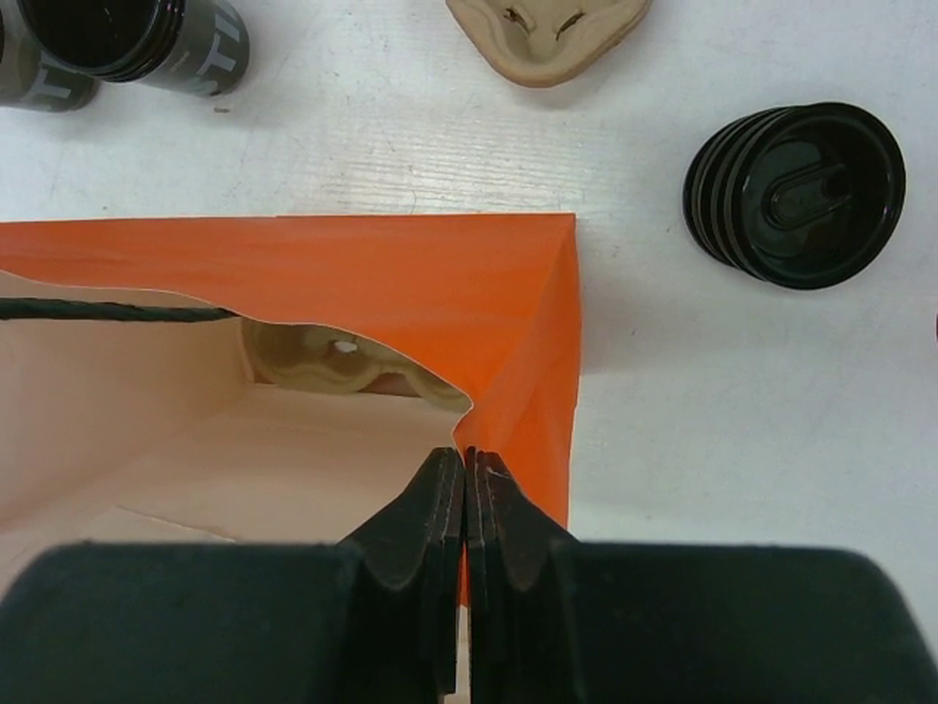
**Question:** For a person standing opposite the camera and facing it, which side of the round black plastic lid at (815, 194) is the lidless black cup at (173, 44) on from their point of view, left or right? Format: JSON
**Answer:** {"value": "right"}

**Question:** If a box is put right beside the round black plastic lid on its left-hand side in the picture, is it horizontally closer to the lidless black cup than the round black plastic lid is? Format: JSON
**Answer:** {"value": "yes"}

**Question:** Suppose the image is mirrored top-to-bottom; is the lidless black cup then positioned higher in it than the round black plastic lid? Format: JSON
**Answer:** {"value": "no"}

